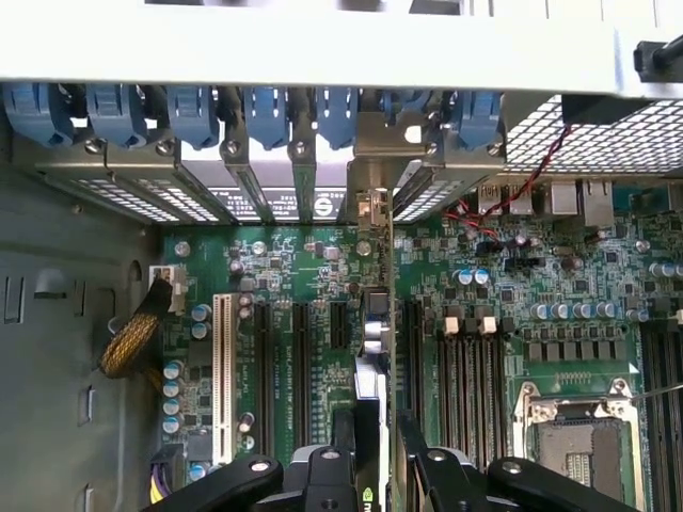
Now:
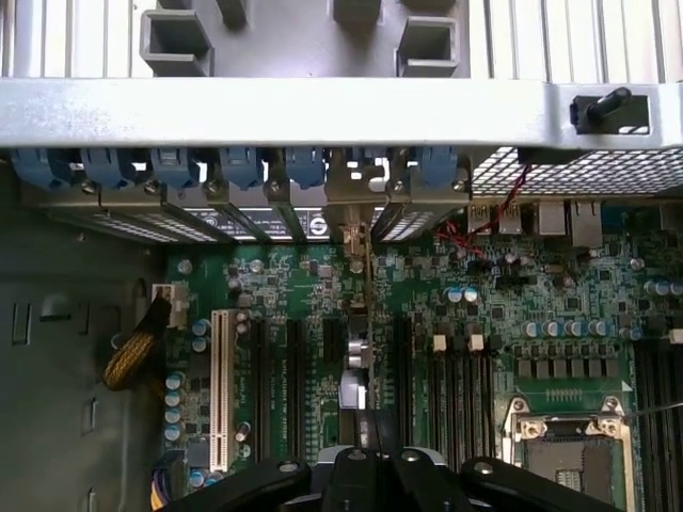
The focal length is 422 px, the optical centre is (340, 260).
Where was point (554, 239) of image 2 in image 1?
[564, 220]
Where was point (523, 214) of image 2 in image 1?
[534, 195]
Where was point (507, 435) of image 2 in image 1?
[518, 420]
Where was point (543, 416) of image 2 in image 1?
[554, 399]
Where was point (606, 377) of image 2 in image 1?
[615, 359]
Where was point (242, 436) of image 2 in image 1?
[247, 427]
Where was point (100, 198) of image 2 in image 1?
[106, 159]
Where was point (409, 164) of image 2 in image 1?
[441, 127]
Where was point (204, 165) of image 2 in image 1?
[222, 124]
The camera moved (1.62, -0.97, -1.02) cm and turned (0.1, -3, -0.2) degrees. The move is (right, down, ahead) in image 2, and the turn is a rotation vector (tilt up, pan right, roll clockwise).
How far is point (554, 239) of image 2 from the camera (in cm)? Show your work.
Match in image 1: (564, 220)
Lens distortion: small
Corrected for the turn = (564, 220) rotated by (-0.1, 3, 0.2) degrees = (593, 220)
Shift in x = 593 - 554 = 39 px
Pixels from centre = 593 - 340 = 253 px
Depth = (focal length * move right - pixels from centre * move ahead) / shift = (422 * 1.62 - 253 * (-1.02)) / 39 = (683.64 - (-258.06)) / 39 = 941.7 / 39 = 24.1 cm
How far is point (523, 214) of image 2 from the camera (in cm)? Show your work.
Match in image 1: (534, 195)
Lens distortion: small
Corrected for the turn = (534, 195) rotated by (-0.1, 3, 0.2) degrees = (562, 195)
Shift in x = 562 - 523 = 39 px
Pixels from centre = 562 - 340 = 222 px
Depth = (focal length * move right - pixels from centre * move ahead) / shift = (422 * 1.62 - 222 * (-1.02)) / 39 = (683.64 - (-226.44)) / 39 = 910.08 / 39 = 23.3 cm
